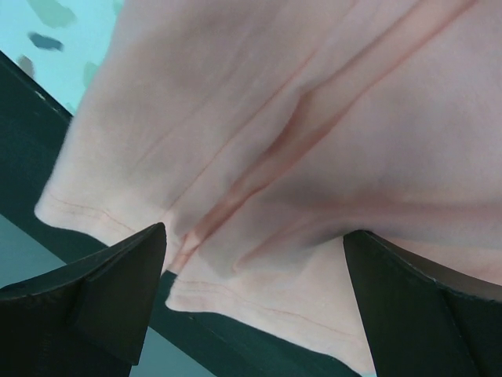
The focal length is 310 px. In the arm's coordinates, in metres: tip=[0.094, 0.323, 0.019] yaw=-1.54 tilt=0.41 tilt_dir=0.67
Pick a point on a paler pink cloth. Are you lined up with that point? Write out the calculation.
Paler pink cloth: at (267, 127)
Going straight down, the gripper lands at: (254, 230)
Error right in the image ≈ 0.005 m
Error up in the image ≈ 0.050 m
Image right, in the arm's axes = (cos(yaw), sin(yaw)) = (cos(-1.54), sin(-1.54)) = (0.031, -1.000)
Image up, in the arm's axes = (-sin(yaw), cos(yaw)) = (1.000, 0.031)
Move = error right · image right + error up · image up = 0.005 · (0.031, -1.000) + 0.050 · (1.000, 0.031) = (0.050, -0.003) m
Goal = tip + move = (0.094, 0.323) + (0.050, -0.003) = (0.144, 0.320) m
Length of the move = √(0.050² + (-0.003)²) = 0.050 m
Lined up (within 0.02 m)? 0.050 ≥ 0.02, so no
